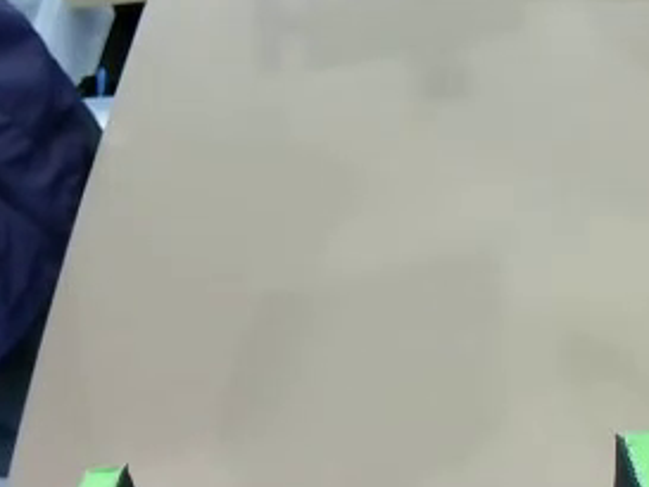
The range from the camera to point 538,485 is 42.7 cm.
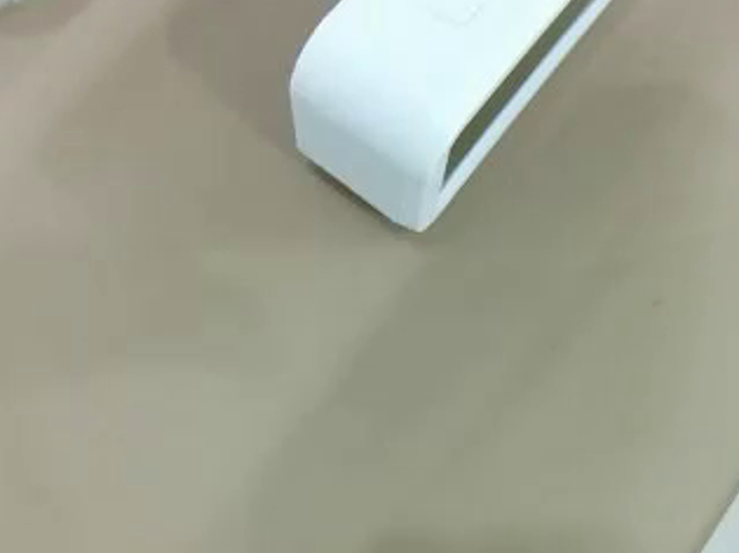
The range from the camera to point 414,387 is 26.6 cm.
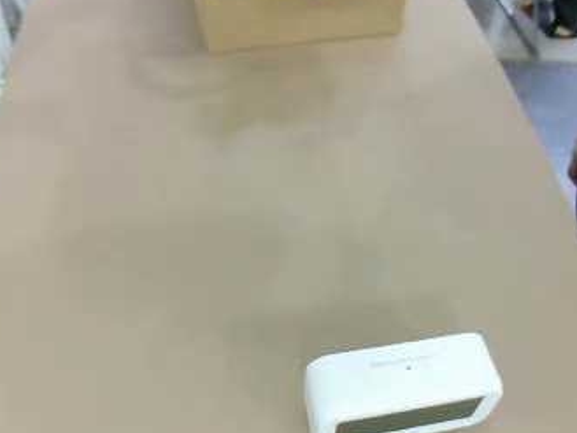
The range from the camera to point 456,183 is 62.3 cm.
